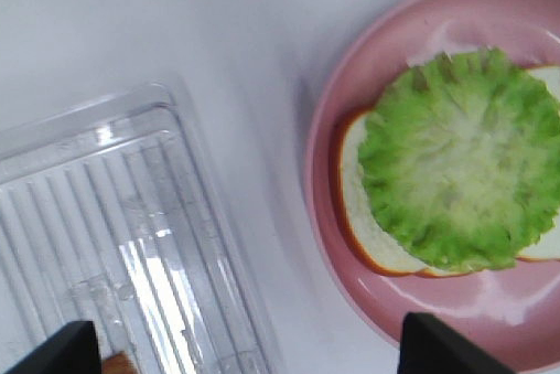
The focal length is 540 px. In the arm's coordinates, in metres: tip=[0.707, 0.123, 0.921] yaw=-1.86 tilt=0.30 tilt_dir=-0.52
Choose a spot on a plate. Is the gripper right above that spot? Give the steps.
Plate: at (530, 313)
Where the gripper would land: (215, 242)
Error right in the picture ~ 0.185 m
Error up in the picture ~ -0.039 m
Picture right, in the arm's axes = (cos(yaw), sin(yaw)) = (cos(-1.86), sin(-1.86)) = (-0.285, -0.958)
Picture up, in the arm's axes = (-sin(yaw), cos(yaw)) = (0.958, -0.285)
Move = error right * picture right + error up * picture up = 0.185 * (-0.285, -0.958) + (-0.039) * (0.958, -0.285) = (-0.090, -0.166) m
New position = tip + move = (0.707, 0.123) + (-0.090, -0.166) = (0.617, -0.043) m
Length of the move = sqrt((-0.090)**2 + (-0.166)**2) = 0.189 m
Lined up (within 0.02 m)? 0.189 >= 0.02, so no
